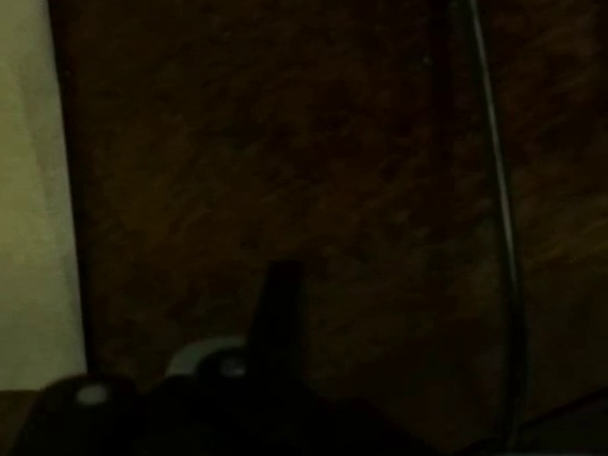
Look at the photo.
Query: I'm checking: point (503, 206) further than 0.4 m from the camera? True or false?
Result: false
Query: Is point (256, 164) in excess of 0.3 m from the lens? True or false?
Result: false
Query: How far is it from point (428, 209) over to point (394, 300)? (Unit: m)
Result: ~0.029 m
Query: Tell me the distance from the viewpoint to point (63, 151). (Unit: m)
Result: ~0.208 m
